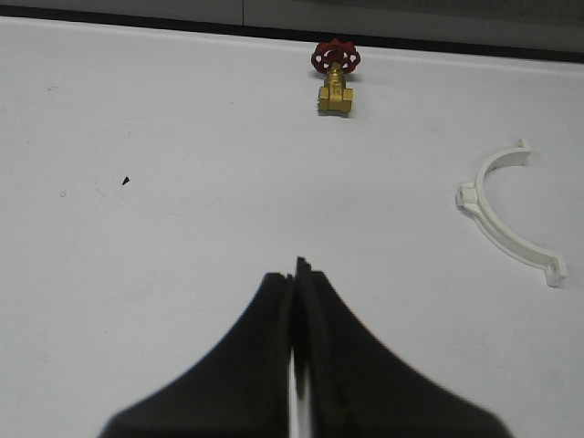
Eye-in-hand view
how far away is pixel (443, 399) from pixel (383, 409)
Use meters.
I'd say 0.010 m.
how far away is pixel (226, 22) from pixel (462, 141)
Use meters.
I'd say 0.308 m.
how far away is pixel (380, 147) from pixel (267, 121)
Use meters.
I'd say 0.116 m.
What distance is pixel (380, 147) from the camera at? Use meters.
Maybe 0.446 m.
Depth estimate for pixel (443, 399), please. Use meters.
Depth: 0.065 m.
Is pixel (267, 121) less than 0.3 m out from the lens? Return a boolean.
False
